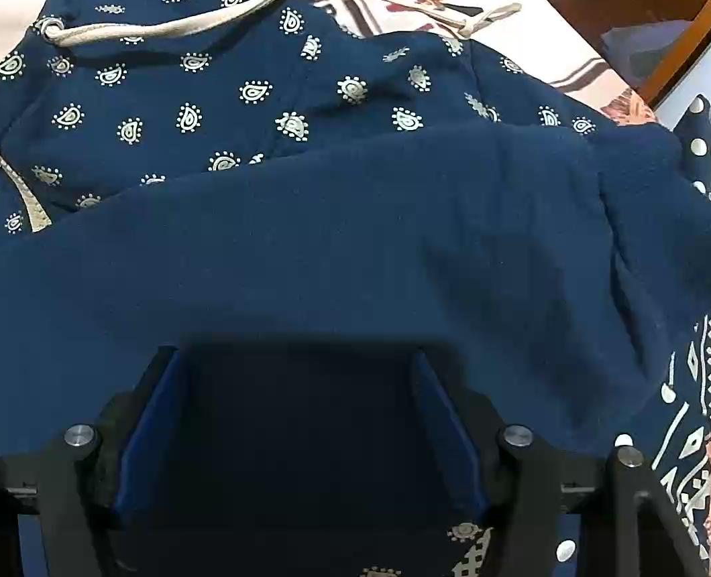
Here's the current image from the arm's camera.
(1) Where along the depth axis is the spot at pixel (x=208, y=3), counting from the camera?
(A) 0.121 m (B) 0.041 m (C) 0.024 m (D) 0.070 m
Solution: A
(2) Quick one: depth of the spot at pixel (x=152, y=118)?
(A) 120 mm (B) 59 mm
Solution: A
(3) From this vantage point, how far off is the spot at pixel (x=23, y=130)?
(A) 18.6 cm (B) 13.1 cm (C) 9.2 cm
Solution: C
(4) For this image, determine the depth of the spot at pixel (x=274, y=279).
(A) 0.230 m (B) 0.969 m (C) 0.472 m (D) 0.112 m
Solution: D
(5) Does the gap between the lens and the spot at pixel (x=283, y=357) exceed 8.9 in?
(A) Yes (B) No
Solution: B
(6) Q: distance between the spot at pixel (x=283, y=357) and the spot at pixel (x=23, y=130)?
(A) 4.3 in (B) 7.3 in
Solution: A
